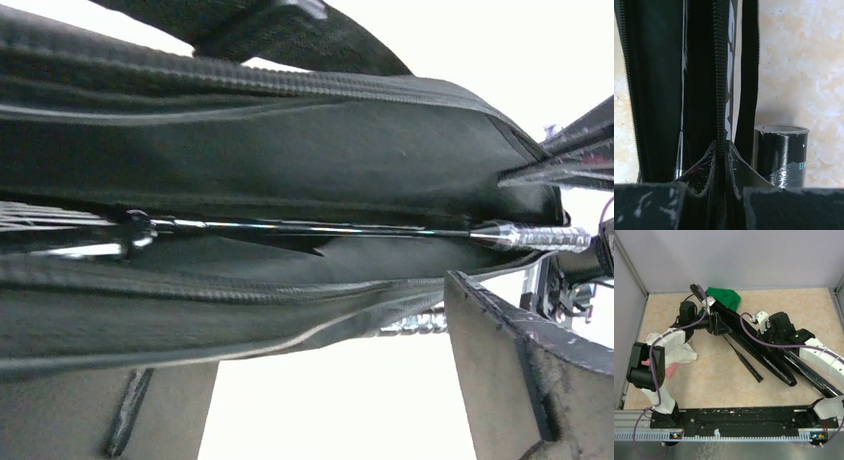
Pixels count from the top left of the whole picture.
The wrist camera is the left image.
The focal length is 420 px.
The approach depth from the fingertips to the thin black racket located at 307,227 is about 53 mm.
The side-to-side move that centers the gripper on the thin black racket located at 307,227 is 15 mm to the left.
